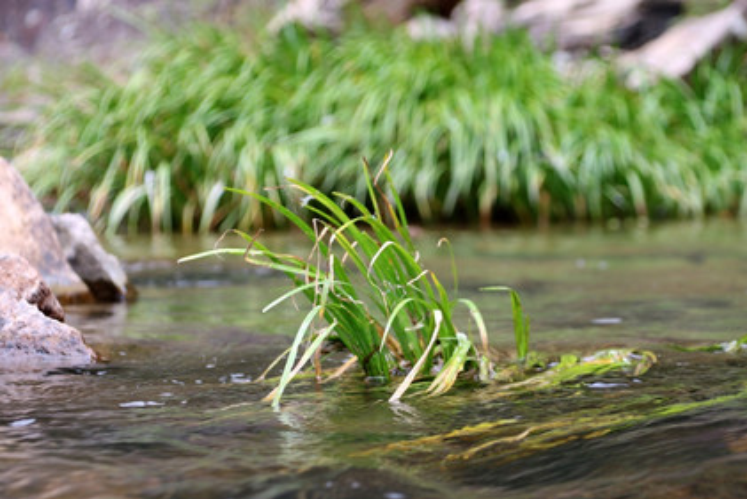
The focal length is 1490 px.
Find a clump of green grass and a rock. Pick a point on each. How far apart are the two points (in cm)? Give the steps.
Clump of green grass: at (373, 295), depth ~ 156.7 cm
Rock: at (91, 258), depth ~ 222.8 cm
Offset across the image ~ 47.3 cm
Depth offset = 222.8 - 156.7 = 66.1 cm
Total distance = sqrt(offset across the image**2 + depth offset**2) = sqrt(47.3**2 + 66.1**2) = 81.3 cm
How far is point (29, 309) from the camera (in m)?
1.636
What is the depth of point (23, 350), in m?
1.609
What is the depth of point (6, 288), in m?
1.637
